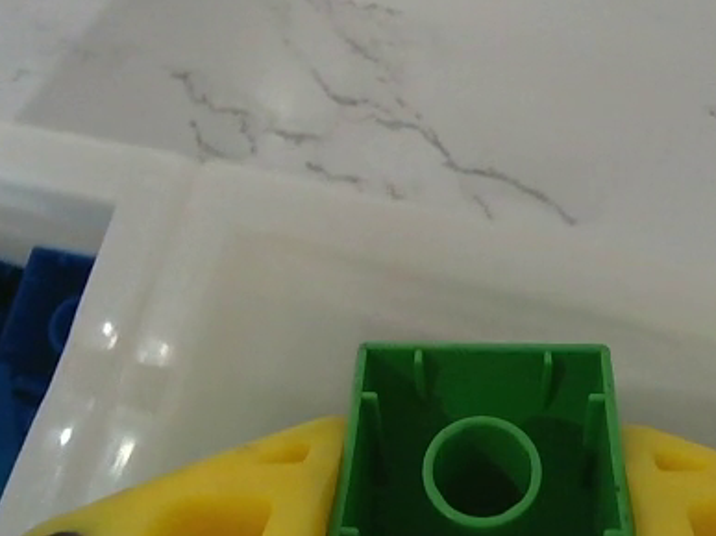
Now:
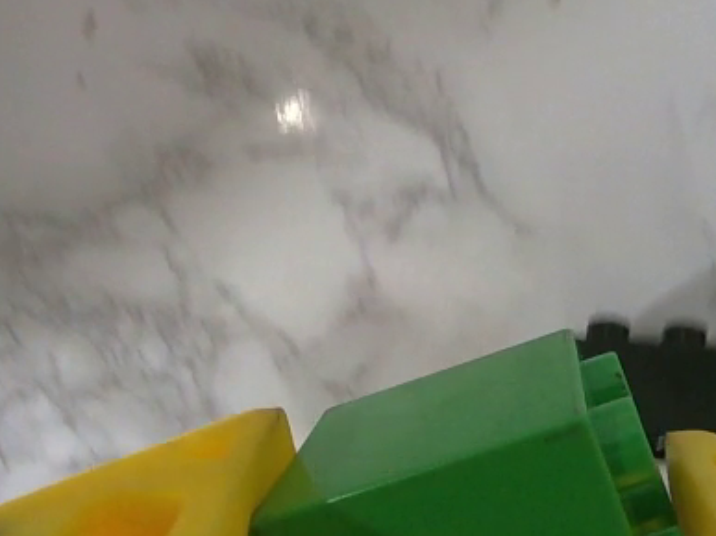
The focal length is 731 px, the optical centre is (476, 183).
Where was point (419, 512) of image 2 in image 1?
moved
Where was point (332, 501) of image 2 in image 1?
moved
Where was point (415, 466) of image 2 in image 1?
moved
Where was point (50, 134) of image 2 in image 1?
out of view
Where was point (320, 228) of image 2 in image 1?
out of view
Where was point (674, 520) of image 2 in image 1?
on the gripper
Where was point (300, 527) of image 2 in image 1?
on the gripper
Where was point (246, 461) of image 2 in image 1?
on the gripper
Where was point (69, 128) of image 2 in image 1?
out of view
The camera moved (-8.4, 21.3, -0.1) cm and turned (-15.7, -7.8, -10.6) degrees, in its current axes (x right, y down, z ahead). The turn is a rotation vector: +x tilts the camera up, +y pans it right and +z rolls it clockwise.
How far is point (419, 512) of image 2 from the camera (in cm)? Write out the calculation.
In image 1: it moved, so can't triangulate
Depth by eye ≈ 7.2 cm
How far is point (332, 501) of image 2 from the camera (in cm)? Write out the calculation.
In image 1: it moved, so can't triangulate
Depth by eye ≈ 7.1 cm
